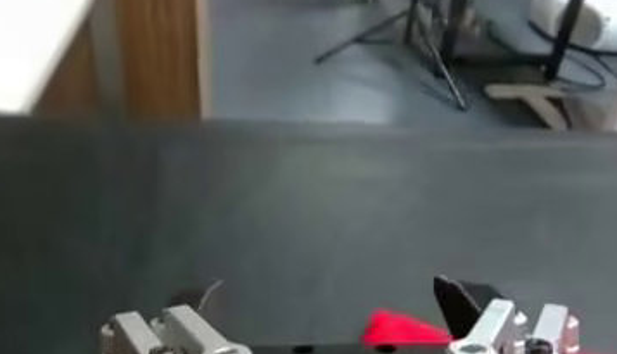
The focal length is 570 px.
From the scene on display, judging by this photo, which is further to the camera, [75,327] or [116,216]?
[116,216]

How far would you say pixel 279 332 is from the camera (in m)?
0.273

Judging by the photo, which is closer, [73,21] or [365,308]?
[365,308]

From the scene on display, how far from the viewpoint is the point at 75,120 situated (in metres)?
0.396

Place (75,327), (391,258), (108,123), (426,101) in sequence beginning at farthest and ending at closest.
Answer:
(426,101), (108,123), (391,258), (75,327)

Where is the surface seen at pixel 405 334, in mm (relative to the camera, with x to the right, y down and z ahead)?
(45, 73, 268)

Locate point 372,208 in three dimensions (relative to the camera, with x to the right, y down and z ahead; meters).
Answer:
(0.039, 0.019, 0.351)

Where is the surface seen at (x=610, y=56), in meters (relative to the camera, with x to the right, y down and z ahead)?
(1.417, -0.566, 2.620)

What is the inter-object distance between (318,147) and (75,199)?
0.161m

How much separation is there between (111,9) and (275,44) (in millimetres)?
1563

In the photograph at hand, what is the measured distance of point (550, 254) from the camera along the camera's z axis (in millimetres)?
333

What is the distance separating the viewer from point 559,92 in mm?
2234

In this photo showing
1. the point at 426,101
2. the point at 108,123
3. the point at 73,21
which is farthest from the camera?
the point at 426,101

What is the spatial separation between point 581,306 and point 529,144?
0.511 ft

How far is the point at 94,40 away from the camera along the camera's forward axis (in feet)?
2.989

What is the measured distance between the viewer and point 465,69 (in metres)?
2.350

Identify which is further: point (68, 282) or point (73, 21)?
point (73, 21)

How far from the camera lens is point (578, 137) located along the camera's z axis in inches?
17.30

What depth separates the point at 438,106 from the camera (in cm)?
209.9

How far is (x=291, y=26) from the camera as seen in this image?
2582 mm

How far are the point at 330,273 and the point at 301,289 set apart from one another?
0.78 inches

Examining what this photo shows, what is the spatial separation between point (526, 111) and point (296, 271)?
199.6cm

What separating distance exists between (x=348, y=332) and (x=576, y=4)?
2.256m
